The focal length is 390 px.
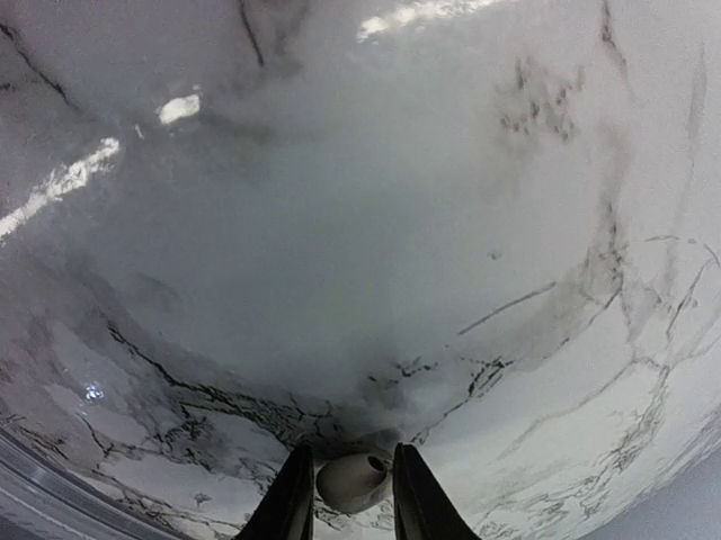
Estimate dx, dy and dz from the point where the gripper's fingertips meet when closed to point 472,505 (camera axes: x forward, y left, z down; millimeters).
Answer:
(49, -52, 52)

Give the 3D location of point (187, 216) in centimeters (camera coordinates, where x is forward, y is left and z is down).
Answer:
(5.2, 2.3, -0.7)

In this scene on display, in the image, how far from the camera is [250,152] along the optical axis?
0.048 metres

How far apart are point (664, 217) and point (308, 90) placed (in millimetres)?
78

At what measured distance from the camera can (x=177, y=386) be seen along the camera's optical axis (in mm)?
71

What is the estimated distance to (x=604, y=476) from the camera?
17.4 cm

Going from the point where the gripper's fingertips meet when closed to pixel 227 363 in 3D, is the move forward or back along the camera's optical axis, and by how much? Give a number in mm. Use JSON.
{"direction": "back", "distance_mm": 24}

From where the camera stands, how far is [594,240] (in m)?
0.066

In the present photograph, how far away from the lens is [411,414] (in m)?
0.088

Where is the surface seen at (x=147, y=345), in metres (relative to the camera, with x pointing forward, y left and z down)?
(0.064, 0.038, 0.014)

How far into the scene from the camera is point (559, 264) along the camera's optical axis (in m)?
0.068

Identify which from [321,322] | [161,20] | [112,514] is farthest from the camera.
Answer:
[112,514]

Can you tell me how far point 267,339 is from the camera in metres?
0.067

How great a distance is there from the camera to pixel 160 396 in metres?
0.072

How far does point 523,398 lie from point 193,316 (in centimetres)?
8.4

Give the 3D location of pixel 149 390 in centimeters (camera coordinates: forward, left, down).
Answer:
(7.1, 4.2, 2.6)

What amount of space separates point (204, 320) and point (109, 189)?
2.7cm

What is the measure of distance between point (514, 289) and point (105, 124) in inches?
2.88

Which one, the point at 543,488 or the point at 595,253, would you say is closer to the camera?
the point at 595,253

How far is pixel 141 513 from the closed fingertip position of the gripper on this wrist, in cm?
9.0

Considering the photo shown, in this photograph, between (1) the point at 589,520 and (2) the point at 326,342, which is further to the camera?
(1) the point at 589,520

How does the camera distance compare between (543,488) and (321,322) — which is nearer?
(321,322)

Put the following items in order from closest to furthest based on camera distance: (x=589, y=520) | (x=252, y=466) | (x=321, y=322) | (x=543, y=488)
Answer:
(x=321, y=322) → (x=252, y=466) → (x=543, y=488) → (x=589, y=520)

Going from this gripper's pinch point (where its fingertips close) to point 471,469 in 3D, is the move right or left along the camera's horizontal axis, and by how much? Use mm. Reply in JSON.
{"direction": "right", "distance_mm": 40}

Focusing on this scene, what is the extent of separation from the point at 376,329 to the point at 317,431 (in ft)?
0.114

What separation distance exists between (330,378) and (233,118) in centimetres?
5.2

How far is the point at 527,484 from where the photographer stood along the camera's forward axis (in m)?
0.141
